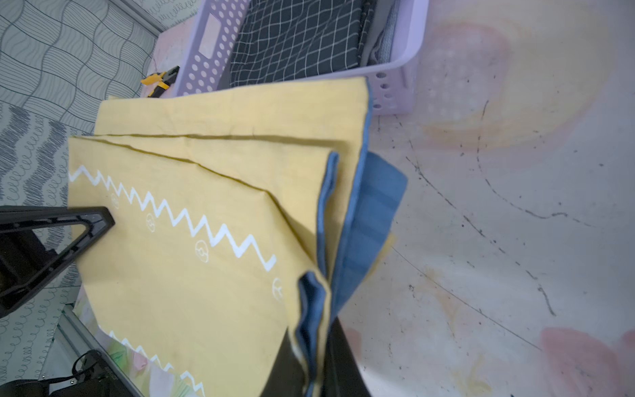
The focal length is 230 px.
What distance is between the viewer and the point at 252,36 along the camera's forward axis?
1.149 feet

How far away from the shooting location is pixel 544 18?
20.5cm

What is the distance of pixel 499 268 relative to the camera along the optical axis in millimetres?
183

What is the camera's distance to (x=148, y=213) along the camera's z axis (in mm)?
150

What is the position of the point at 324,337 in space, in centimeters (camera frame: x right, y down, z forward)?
(0.2, 4.1, 7.3)

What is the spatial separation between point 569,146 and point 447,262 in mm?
122

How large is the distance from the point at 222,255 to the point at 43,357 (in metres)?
0.786

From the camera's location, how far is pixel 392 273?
21.8cm

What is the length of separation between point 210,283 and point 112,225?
12.4cm

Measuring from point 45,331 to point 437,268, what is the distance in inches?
33.05

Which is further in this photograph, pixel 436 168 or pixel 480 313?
pixel 436 168

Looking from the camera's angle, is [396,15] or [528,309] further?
[396,15]

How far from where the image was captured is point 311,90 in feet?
0.273

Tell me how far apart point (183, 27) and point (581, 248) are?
31.37 inches

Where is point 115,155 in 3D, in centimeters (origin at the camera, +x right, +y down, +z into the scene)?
(-14.4, -2.9, 15.8)

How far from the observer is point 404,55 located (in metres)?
0.169

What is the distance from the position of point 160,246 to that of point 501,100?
298mm

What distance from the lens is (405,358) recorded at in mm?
199

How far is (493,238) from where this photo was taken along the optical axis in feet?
0.620

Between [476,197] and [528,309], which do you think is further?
[476,197]

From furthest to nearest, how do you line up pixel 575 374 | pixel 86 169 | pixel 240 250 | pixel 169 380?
pixel 169 380 → pixel 86 169 → pixel 575 374 → pixel 240 250

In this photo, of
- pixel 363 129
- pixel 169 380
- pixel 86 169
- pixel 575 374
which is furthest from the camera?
pixel 169 380

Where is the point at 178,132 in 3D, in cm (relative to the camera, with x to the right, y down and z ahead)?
(-8.7, -3.8, 14.0)
